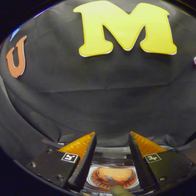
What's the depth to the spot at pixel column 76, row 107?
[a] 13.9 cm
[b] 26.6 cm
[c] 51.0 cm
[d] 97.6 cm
c
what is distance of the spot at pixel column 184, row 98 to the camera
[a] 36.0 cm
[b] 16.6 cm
a
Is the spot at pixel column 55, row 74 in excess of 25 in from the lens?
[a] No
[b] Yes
a
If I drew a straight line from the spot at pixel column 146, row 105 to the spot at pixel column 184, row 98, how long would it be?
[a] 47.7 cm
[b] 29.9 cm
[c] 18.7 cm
b
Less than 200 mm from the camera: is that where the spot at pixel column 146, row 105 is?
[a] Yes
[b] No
b
